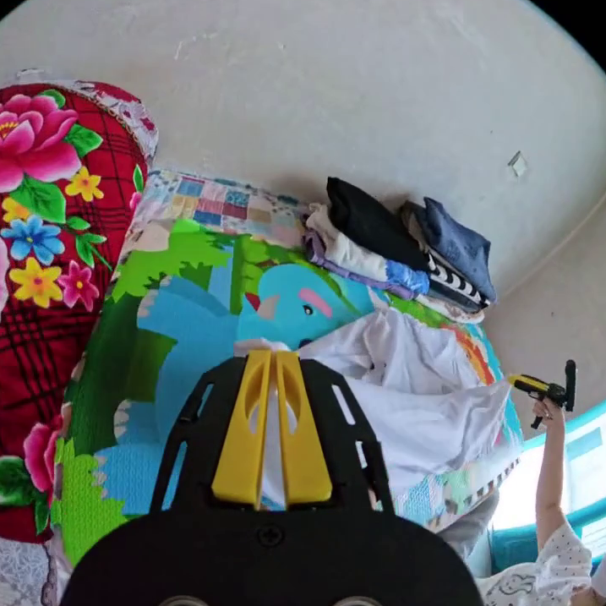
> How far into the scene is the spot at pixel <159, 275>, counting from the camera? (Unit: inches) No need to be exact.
17
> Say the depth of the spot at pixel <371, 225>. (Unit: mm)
705
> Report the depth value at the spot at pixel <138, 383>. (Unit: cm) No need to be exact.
28
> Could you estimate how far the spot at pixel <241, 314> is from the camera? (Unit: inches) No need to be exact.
18
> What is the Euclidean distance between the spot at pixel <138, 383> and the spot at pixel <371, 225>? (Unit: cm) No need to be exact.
71
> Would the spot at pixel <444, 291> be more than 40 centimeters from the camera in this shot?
Yes.
